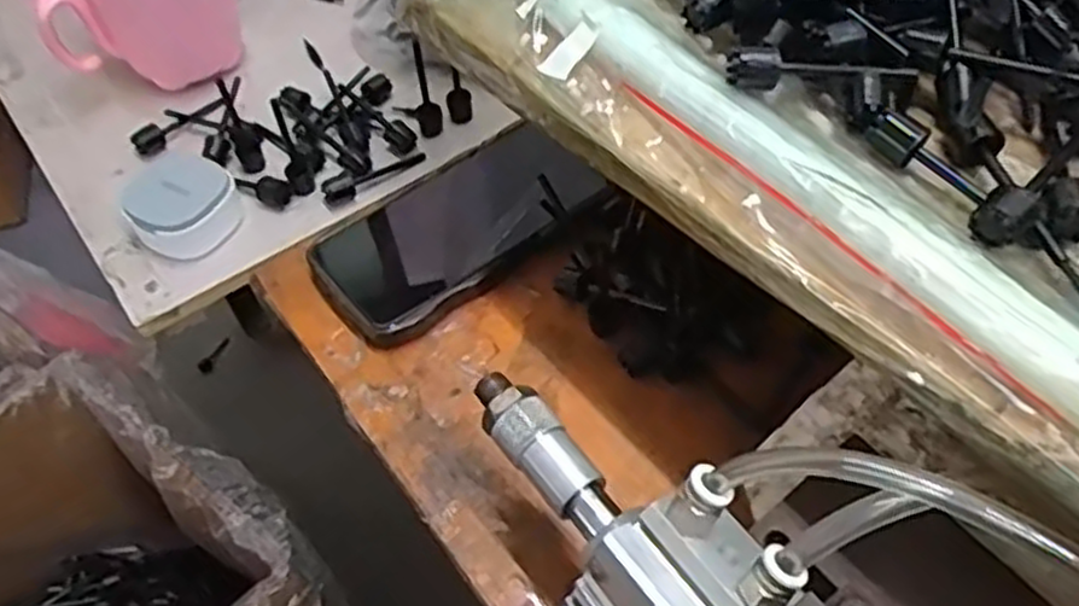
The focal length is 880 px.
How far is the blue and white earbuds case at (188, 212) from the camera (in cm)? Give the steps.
Endpoints: (140, 242), (224, 168)
Actual size ≈ 6.1 cm
Size in the image = √((224 - 140)² + (242 - 168)²) = 112 px
Depth = focal length · actual size / size in the image = 880 · 6.1 / 112 = 47.9 cm
